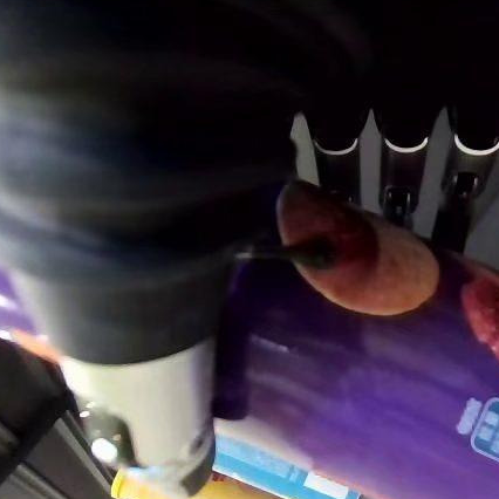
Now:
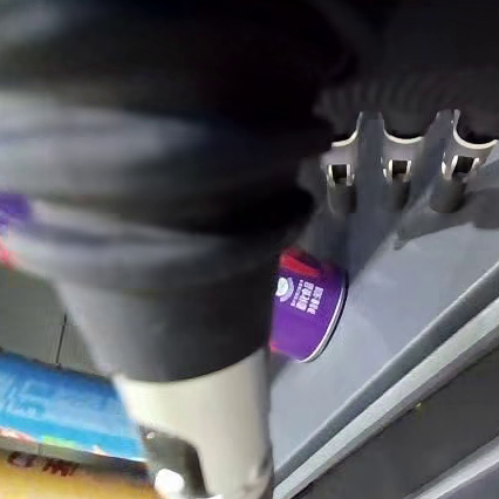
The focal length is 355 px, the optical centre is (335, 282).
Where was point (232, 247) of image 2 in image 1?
on the gripper
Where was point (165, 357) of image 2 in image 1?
on the gripper
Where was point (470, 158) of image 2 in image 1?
on the gripper
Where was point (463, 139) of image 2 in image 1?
on the gripper
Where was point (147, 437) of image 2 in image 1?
on the gripper
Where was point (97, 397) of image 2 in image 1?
hidden
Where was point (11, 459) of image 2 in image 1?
hidden
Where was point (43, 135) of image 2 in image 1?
moved
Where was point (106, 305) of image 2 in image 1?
on the gripper
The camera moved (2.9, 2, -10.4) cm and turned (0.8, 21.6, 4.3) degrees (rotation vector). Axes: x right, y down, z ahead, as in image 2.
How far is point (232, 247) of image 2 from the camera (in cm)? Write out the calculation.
Same point in image 1: it moves with the camera, so can't triangulate
Depth by eye ≈ 5.5 cm
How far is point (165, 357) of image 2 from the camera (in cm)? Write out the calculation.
Same point in image 1: it moves with the camera, so can't triangulate
Depth by eye ≈ 6.6 cm
